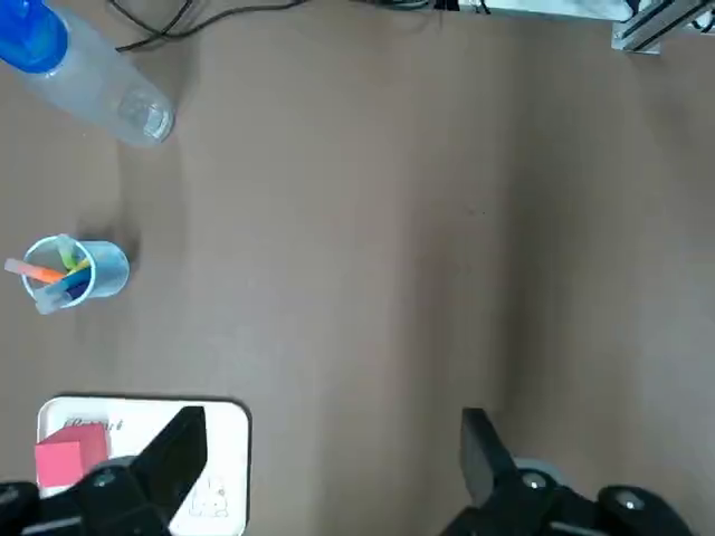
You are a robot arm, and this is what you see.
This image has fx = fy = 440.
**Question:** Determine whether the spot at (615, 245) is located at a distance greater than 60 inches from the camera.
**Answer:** no

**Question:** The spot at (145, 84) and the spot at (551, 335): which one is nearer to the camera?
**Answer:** the spot at (145, 84)

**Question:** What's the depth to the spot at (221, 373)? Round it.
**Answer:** around 25 inches

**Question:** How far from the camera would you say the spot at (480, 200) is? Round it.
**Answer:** around 26 inches

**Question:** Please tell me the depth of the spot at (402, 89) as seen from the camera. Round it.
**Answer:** around 25 inches

